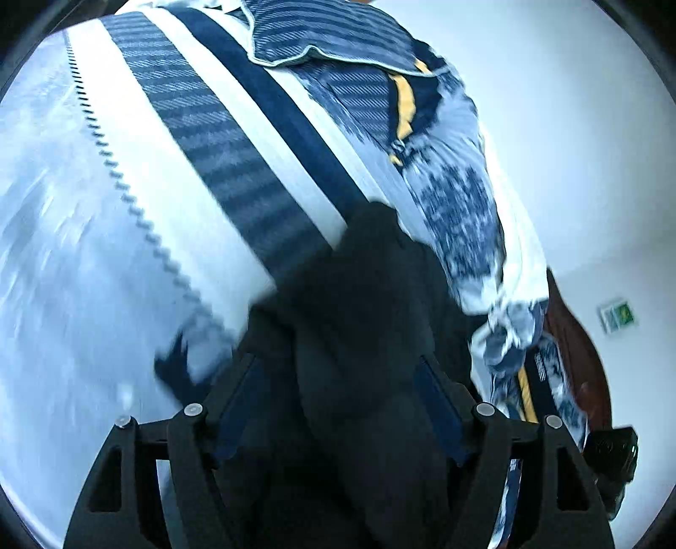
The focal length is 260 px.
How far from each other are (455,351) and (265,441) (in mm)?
388

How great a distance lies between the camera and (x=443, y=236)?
0.647 metres

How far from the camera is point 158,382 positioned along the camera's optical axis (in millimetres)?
149

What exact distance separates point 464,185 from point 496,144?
1.140 meters

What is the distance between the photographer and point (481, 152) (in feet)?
1.863

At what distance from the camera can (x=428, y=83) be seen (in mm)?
489

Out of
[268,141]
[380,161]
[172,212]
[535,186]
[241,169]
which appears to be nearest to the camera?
[172,212]

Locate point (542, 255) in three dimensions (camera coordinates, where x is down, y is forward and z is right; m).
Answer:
(-0.139, 0.782, 0.813)

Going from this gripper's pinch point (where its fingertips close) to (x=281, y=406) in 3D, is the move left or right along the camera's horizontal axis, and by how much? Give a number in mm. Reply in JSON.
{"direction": "left", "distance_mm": 42}

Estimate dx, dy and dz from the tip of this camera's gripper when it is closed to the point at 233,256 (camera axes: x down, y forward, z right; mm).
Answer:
(-67, 97, -97)

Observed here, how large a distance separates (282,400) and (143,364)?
0.361 feet

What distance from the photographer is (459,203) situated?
1.951 feet

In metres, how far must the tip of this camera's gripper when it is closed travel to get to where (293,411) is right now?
0.083

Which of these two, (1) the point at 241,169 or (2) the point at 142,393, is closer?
(2) the point at 142,393

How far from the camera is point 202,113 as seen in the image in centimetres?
23.0

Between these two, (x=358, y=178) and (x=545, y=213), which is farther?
(x=545, y=213)

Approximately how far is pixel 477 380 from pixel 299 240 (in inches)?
26.78

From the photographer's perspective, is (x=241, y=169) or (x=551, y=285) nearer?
(x=241, y=169)

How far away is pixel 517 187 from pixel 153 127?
1892 mm

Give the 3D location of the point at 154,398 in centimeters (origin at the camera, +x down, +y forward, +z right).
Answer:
(7.8, 14.3, -13.3)

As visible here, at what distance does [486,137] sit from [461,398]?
2.720 feet

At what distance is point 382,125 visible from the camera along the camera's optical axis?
540 mm

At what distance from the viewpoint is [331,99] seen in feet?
1.585

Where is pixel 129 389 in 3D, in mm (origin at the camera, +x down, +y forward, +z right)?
(70, 129, -147)

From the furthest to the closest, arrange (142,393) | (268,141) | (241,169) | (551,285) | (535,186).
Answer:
(551,285), (535,186), (268,141), (241,169), (142,393)

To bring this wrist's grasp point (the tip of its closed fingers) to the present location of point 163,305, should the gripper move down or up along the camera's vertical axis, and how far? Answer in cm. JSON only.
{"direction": "up", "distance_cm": 2.3}

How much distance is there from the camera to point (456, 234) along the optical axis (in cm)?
62.9
